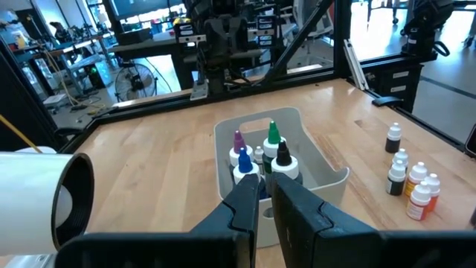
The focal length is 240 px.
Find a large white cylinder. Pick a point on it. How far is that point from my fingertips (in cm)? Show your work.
Where the fingertips would meet: at (262, 178), depth ≈ 11.0 cm
Large white cylinder: at (35, 173), depth ≈ 23.1 cm
Ahead = object depth − fingertip depth = 23.1 − 11.0 = 12.1 cm
Right of the fingertips ≈ -20.8 cm
Down from the fingertips ≈ 1.7 cm
Distance = √(ahead² + right² + down²) = √(12.1² + (-20.8)² + 1.7²) = 24.1 cm
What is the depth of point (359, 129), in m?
0.454
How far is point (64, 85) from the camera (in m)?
3.557
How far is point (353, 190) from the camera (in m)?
0.327
